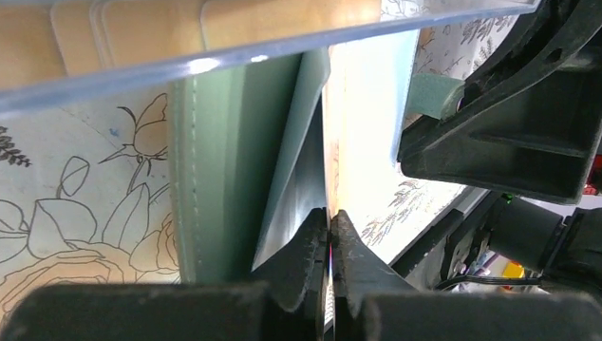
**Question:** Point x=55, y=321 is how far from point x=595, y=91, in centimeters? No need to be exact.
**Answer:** 19

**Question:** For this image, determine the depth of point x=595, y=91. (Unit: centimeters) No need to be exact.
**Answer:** 16

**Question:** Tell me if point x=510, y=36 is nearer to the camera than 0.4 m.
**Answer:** yes

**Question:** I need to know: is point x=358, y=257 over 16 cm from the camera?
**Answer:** no

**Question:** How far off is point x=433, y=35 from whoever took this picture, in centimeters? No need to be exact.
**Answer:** 20

